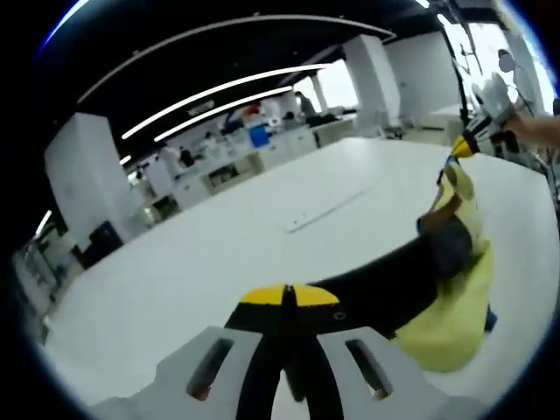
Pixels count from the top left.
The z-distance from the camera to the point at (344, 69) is three hundred ninety-five centimetres.
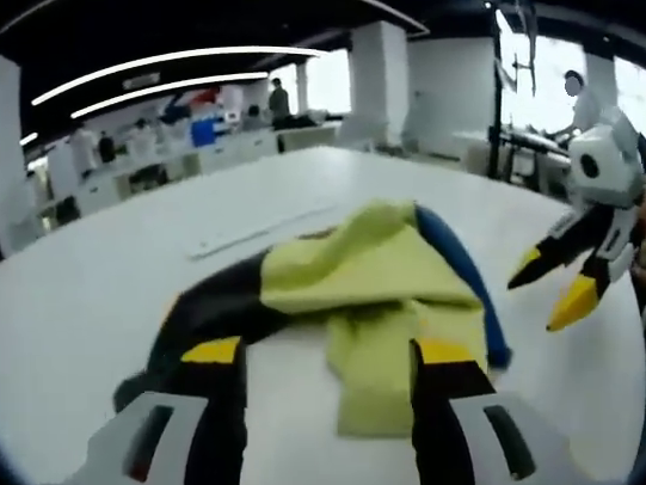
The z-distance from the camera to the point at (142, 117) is four hundred twenty-four centimetres.
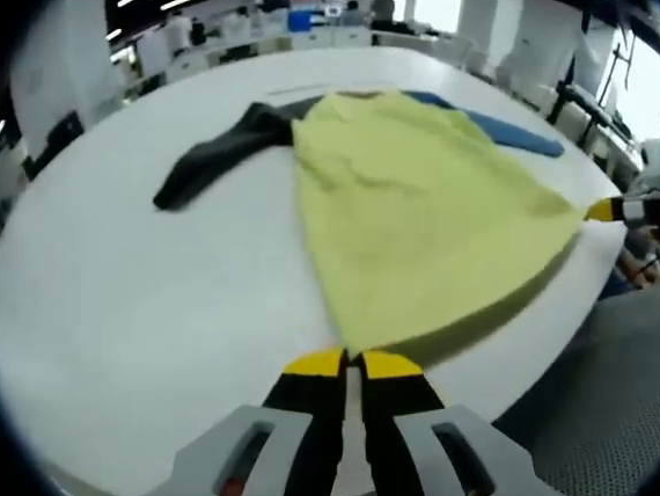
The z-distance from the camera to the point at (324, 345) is fourteen centimetres.
